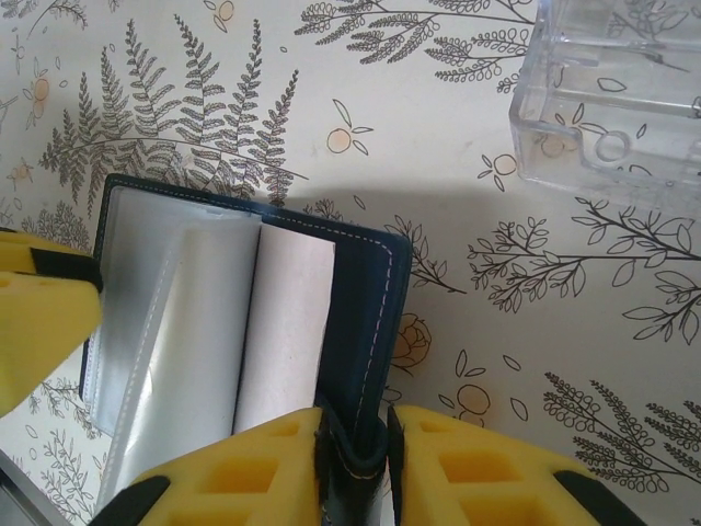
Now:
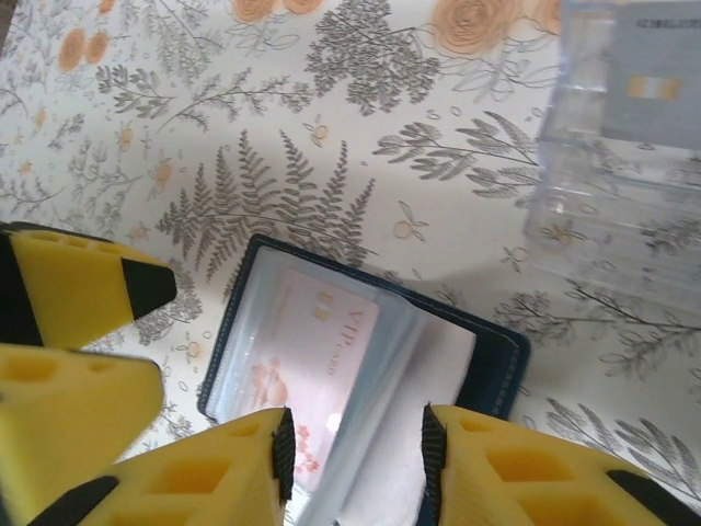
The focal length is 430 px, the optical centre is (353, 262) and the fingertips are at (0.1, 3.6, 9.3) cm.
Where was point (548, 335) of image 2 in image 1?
[546, 282]
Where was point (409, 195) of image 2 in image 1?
[346, 90]
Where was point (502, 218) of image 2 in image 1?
[478, 111]
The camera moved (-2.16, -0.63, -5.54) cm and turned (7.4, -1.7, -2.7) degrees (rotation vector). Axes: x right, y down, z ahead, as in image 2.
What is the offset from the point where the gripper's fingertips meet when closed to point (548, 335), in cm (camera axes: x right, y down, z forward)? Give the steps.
In image 1: (546, 282)
Lens distortion: small
With the camera's turn undone = (546, 282) rotated by (-7.4, 1.7, 2.7) degrees = (562, 349)
Parallax in x = 562 - 548 = 14 px
Pixels from centre = 562 - 353 = 209 px
Depth = (focal length * move right - pixels from centre * move ahead) / parallax = (430 * (-2.16) - 209 * (-5.54)) / 14 = (-928.8 - (-1157.86)) / 14 = 229.06 / 14 = 16.4 cm
Right of the camera = (x - centre x) * depth / focal length = (548 - 353) * 16.4 / 430 = 7.4 cm
Down from the camera = (y - centre y) * depth / focal length = (335 - 262) * 16.4 / 430 = 2.8 cm
From the fingertips = (right, down, depth) - fingertips = (7.4, 2.8, 16.4) - (0.1, 3.6, 9.3) = (7.3, -0.8, 7.1) cm
Is that point where the fingertips would close? no
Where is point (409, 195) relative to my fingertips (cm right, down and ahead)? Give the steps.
In image 1: (346, 90)
Lens distortion: small
With the camera's turn undone = (346, 90) rotated by (-7.4, 1.7, 2.7) degrees = (365, 152)
Parallax in x = 365 - 409 = -44 px
Pixels from centre = 365 - 353 = 12 px
Depth = (focal length * move right - pixels from centre * move ahead) / parallax = (430 * (-2.16) - 12 * (-5.54)) / (-44) = (-928.8 - (-66.48)) / (-44) = -862.32 / (-44) = 19.6 cm
Right of the camera = (x - centre x) * depth / focal length = (409 - 353) * 19.6 / 430 = 2.6 cm
Down from the camera = (y - centre y) * depth / focal length = (195 - 262) * 19.6 / 430 = -3.1 cm
From the fingertips = (right, down, depth) - fingertips = (2.6, -3.1, 19.6) - (0.1, 3.6, 9.3) = (2.5, -6.7, 10.3) cm
Is that point where the fingertips would close? no
